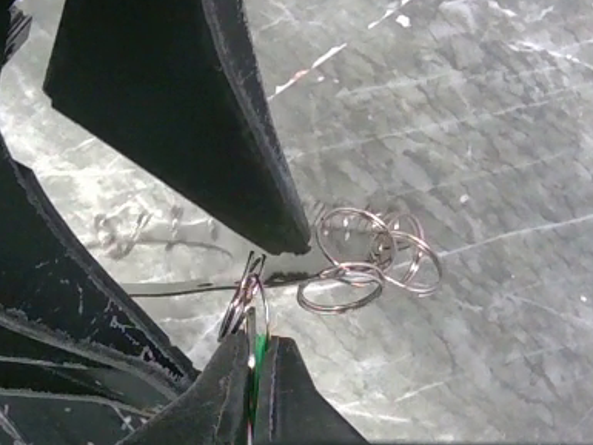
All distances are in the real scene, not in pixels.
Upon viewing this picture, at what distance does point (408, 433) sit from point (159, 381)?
0.959 feet

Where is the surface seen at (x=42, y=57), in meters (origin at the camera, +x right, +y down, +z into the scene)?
(-0.142, -0.091, 0.377)

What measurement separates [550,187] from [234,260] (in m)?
0.198

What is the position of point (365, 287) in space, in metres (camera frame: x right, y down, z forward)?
(0.041, 0.039, 0.396)

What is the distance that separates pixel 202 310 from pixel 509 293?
0.186 meters

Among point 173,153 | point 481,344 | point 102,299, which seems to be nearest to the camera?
point 102,299

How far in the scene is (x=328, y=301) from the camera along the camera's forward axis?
39.3 cm

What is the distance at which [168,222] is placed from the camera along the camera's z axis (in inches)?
15.09

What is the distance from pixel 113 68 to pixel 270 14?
0.254 metres

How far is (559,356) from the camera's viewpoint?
16.15 inches

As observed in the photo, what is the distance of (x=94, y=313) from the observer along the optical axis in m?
0.119

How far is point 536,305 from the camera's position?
0.409m

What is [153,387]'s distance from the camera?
14.1cm

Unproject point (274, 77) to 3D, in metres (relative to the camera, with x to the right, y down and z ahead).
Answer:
(-0.013, -0.083, 0.393)

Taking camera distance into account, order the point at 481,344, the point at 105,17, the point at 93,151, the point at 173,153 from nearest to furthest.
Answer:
the point at 105,17, the point at 173,153, the point at 93,151, the point at 481,344

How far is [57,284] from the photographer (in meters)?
0.111

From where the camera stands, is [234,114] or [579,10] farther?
[579,10]

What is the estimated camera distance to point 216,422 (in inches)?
3.56

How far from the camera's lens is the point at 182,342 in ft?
1.257

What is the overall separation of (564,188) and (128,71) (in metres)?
0.329

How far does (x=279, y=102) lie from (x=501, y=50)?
138mm

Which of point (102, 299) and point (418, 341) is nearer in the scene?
point (102, 299)

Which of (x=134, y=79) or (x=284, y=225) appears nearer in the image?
(x=134, y=79)
